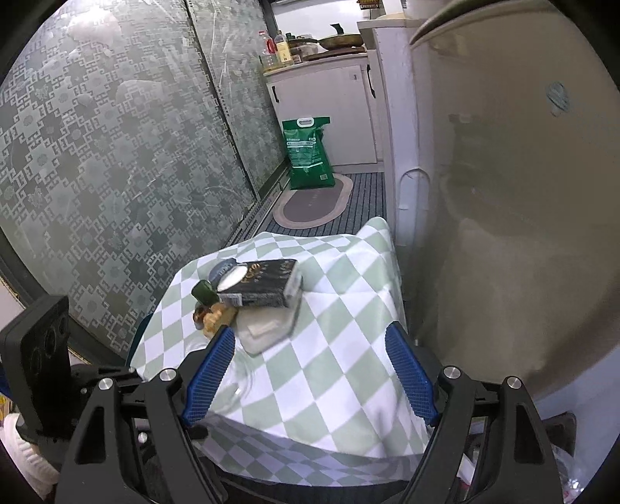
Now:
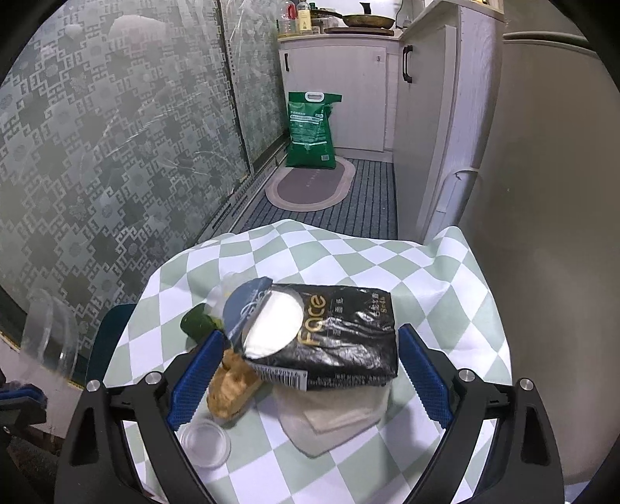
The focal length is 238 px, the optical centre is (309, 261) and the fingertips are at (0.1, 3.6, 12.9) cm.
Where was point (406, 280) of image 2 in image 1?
[316, 255]
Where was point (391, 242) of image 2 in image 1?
[330, 237]
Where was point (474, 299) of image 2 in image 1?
[366, 261]
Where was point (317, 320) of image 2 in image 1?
[252, 273]
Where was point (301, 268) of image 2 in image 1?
[259, 257]
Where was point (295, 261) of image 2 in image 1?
[257, 253]
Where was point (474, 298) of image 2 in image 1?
[366, 261]
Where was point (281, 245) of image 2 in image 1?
[252, 247]
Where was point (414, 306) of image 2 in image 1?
[317, 268]
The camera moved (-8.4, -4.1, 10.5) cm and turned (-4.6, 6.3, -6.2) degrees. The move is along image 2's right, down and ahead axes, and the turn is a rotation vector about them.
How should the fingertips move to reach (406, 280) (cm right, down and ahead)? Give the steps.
Same point in image 1: (316, 255)
Lens distortion: small
Without the rotation = (316, 255) rotated by (4.6, -6.3, 6.2) degrees = (291, 235)
Disparity in x = 291 − 406 = -115 px
Pixels from centre = 291 − 309 = -18 px
Depth = (focal length × move right − pixels from centre × move ahead) / disparity = (238 × (-8.4) − (-18) × 10.5) / (-115) = (-1999.2 − (-189)) / (-115) = -1810.2 / (-115) = 15.7 cm
Right of the camera ≈ 6.8 cm
Down from the camera ≈ 1.3 cm
Offset = (right, down, depth) − fingertips = (6.8, 1.3, 15.7) − (0.1, 3.6, 12.9) = (6.7, -2.3, 2.8) cm
Would the fingertips close on that exact spot? no
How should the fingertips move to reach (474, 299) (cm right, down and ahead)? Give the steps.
Same point in image 1: (366, 261)
Lens distortion: too large to triangulate
Depth ≈ 13.6 cm
Right of the camera ≈ 11.6 cm
Down from the camera ≈ 2.7 cm
Offset = (right, down, depth) − fingertips = (11.6, 2.7, 13.6) − (0.1, 3.6, 12.9) = (11.5, -0.9, 0.7) cm
Would the fingertips close on that exact spot? no
